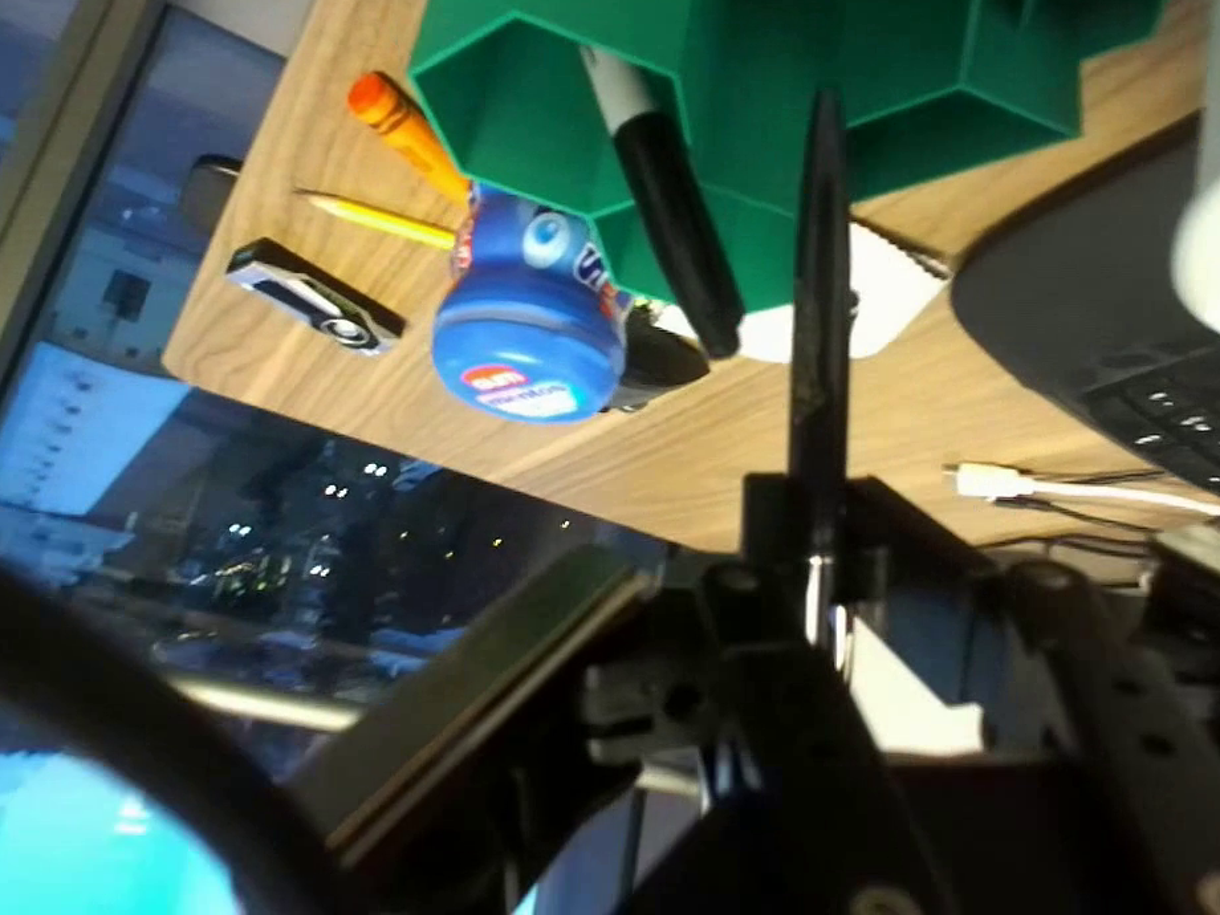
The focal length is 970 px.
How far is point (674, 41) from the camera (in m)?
0.173
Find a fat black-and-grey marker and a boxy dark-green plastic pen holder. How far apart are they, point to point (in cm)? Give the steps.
Fat black-and-grey marker: at (674, 226), depth ≈ 18.8 cm
Boxy dark-green plastic pen holder: at (744, 114), depth ≈ 20.6 cm
Offset across the image ≈ 3.2 cm
Depth offset = 20.6 − 18.8 = 1.8 cm
Distance = √(offset across the image² + depth offset²) = √(3.2² + 1.8²) = 3.7 cm
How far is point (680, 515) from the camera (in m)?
0.728
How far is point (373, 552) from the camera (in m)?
1.466
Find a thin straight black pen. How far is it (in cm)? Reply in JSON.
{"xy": [821, 305], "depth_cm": 15.2}
